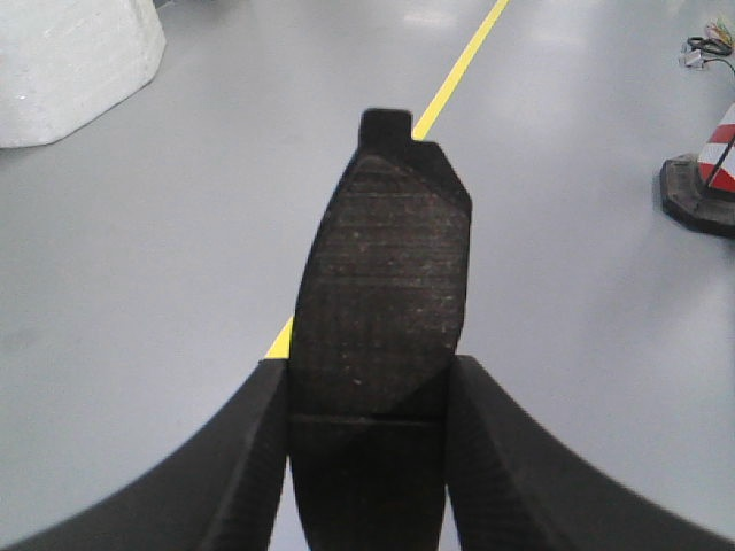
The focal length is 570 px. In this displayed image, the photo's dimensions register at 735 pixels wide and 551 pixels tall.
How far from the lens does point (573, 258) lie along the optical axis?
1617 millimetres

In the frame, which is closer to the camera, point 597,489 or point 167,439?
point 597,489

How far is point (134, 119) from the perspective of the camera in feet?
7.172

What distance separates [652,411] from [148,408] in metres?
1.095

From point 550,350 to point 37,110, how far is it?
1813mm

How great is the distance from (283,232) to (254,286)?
9.22 inches

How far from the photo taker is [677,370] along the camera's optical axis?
1.335 metres

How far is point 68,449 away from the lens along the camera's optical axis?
116.2 cm

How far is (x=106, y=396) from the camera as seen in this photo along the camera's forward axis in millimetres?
1255

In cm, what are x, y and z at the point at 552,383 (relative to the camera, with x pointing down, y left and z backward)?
(28.8, -42.5, -129.9)

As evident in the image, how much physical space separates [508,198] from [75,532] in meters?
1.839

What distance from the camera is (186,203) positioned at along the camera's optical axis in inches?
70.25

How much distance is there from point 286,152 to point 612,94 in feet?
4.548

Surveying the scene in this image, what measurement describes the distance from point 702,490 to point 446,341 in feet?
4.132

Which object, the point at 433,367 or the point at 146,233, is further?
the point at 146,233

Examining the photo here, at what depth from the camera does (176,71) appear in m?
2.510

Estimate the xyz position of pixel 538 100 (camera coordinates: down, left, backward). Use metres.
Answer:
(-0.644, -0.702, -2.330)

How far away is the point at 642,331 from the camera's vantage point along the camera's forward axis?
4.657 feet

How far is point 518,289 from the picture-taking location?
59.89 inches

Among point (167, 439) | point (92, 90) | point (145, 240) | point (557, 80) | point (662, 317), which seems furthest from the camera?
point (557, 80)

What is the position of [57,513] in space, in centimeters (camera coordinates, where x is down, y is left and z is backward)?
(47.3, 56.8, -105.6)

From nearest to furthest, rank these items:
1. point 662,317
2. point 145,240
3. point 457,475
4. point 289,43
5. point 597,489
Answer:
1. point 597,489
2. point 457,475
3. point 662,317
4. point 145,240
5. point 289,43

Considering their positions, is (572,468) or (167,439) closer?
(572,468)
